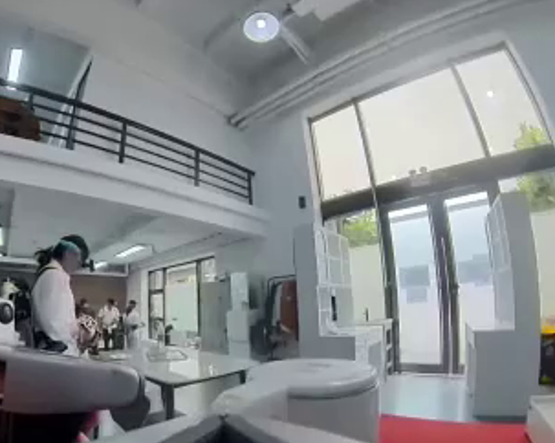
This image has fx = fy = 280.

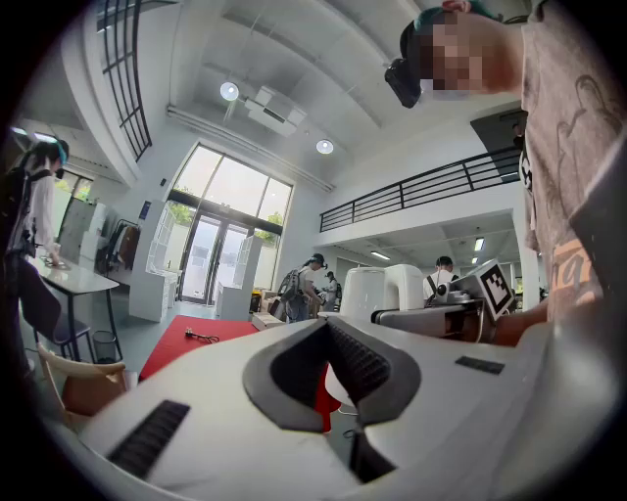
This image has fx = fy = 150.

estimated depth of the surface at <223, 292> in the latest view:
7.3 feet
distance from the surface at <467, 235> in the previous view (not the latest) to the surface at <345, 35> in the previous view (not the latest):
10.2 feet
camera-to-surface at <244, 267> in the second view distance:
8.7 feet
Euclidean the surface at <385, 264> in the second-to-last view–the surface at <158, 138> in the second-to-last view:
10.9 feet
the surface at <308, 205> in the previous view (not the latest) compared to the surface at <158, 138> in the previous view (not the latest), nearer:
the surface at <158, 138> in the previous view (not the latest)
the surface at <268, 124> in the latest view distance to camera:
9.6 feet
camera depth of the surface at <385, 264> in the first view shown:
11.5 feet
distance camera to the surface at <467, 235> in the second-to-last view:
10.1 feet
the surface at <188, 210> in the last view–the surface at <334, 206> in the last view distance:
13.2 feet
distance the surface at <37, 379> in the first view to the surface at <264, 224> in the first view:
13.6 feet
